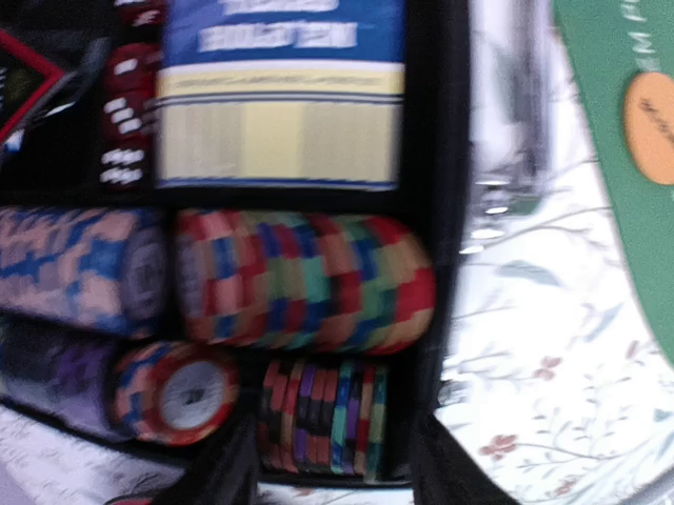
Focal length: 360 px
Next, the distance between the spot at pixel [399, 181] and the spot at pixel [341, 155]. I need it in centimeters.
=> 1.6
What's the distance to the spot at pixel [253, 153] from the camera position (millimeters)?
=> 91
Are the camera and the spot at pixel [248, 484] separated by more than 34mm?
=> Yes.
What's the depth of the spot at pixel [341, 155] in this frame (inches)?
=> 3.6
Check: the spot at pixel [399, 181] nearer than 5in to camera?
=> Yes.
